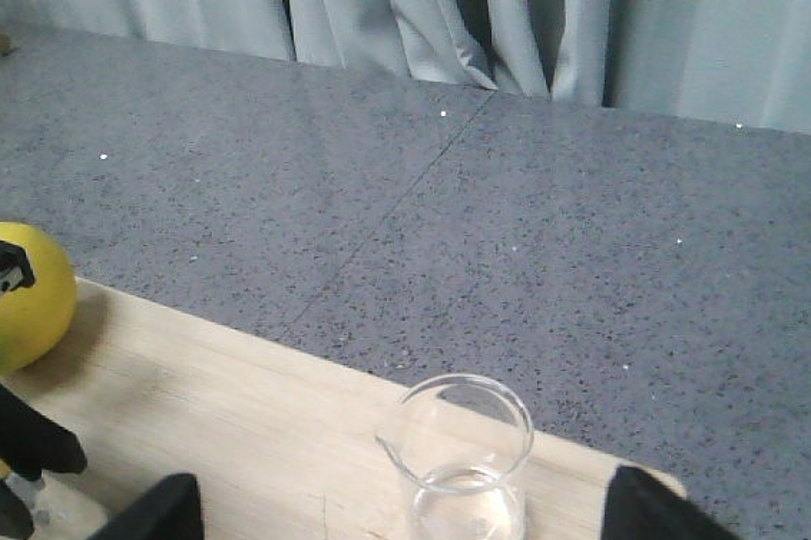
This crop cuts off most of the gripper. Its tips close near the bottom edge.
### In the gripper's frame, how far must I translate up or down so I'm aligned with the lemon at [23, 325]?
43 millimetres down

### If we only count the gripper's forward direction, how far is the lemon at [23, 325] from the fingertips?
212 millimetres

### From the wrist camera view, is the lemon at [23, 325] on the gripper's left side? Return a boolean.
True

